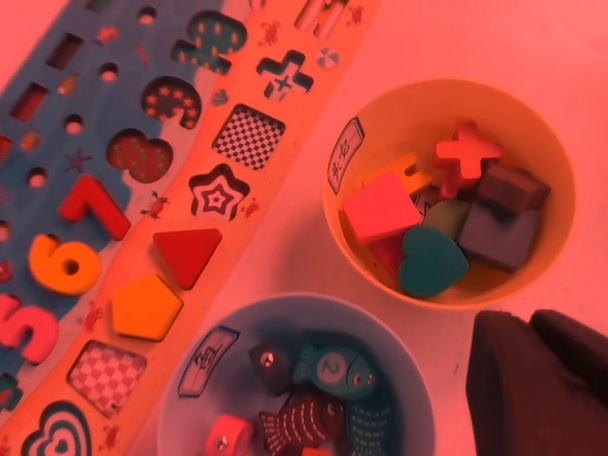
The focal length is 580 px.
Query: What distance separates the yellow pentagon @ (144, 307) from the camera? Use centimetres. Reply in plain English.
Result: About 29.9cm.
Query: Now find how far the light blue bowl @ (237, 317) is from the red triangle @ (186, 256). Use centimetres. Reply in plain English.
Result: Somewhere around 6.7cm.
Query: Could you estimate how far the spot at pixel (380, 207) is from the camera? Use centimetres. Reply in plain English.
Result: I'd estimate 29.0cm.
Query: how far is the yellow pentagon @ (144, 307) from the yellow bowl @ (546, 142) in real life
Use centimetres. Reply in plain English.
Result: Close to 21.4cm.
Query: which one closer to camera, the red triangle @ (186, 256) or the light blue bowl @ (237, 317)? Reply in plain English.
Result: The light blue bowl is nearer.
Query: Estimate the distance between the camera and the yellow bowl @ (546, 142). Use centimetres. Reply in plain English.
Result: Estimated at 27.4cm.
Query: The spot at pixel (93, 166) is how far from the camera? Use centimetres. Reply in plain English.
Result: It's 33.3cm away.
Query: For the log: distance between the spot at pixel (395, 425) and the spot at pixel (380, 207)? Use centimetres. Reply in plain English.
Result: Best guess: 10.4cm.
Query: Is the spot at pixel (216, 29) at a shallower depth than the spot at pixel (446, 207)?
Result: no
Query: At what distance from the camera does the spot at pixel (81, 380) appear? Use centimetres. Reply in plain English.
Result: Its depth is about 29.4cm.
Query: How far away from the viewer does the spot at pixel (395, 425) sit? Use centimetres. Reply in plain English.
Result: Roughly 26.7cm from the viewpoint.
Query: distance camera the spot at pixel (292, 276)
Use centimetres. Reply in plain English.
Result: Its depth is about 30.9cm.
